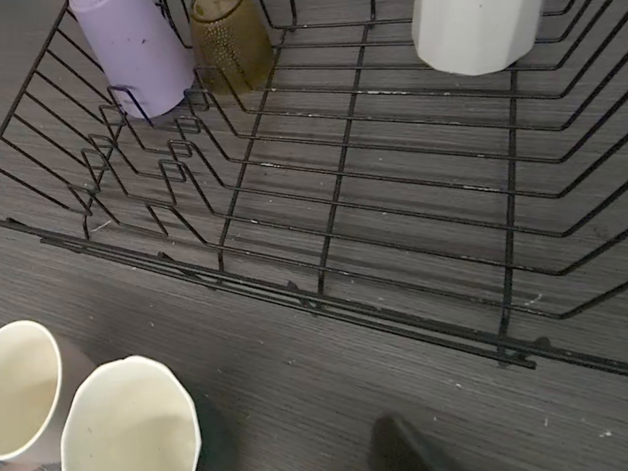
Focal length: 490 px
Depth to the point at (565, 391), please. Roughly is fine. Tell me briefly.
Roughly 369 millimetres.
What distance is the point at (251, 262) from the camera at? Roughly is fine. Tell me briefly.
418 millimetres, roughly.
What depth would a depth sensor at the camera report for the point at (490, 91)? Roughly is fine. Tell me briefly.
The depth is 451 millimetres.
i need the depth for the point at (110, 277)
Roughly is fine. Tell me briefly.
The depth is 431 millimetres.
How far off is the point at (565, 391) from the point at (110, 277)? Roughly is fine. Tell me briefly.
329 millimetres
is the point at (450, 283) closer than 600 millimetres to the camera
yes
